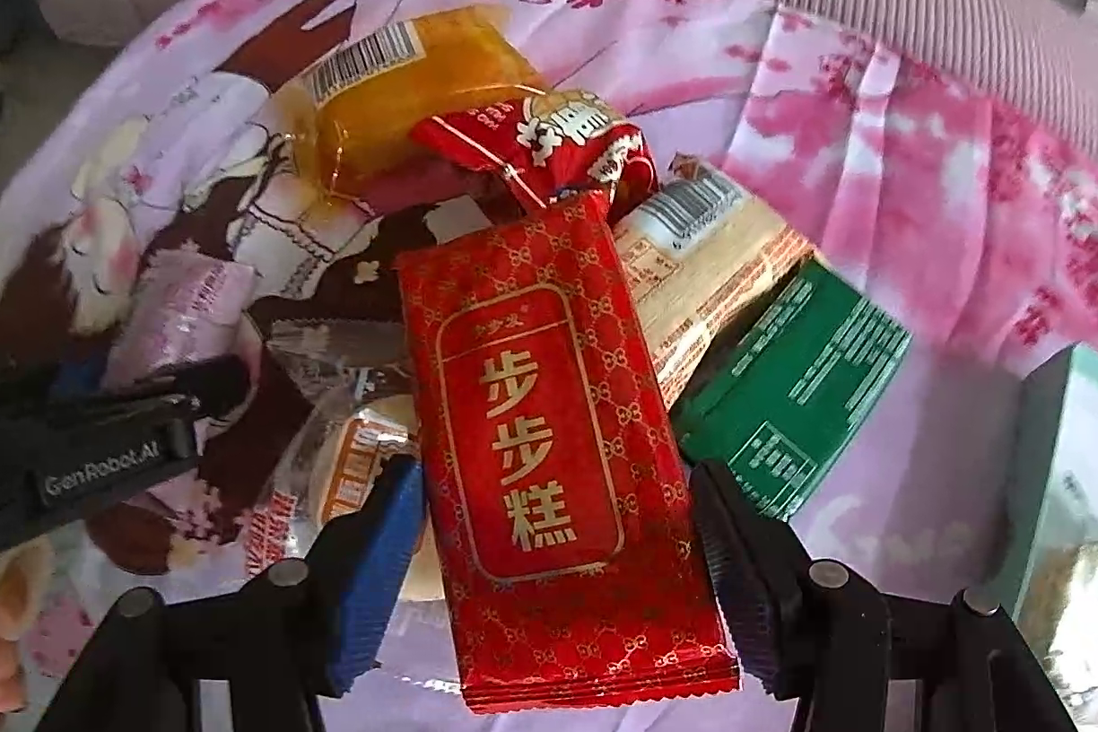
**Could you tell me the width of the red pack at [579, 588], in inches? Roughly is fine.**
2 in

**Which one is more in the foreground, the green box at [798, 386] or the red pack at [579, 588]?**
The red pack

